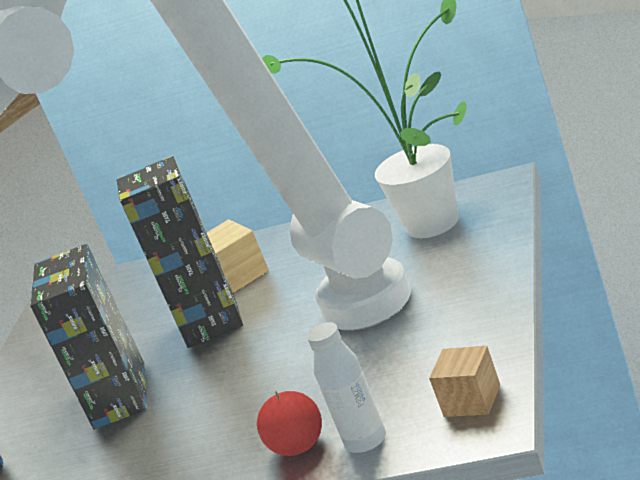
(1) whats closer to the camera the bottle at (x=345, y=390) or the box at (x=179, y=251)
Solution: The bottle.
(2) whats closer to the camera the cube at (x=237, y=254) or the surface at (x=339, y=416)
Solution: The surface at (x=339, y=416).
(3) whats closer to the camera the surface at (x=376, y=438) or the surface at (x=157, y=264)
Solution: The surface at (x=376, y=438).
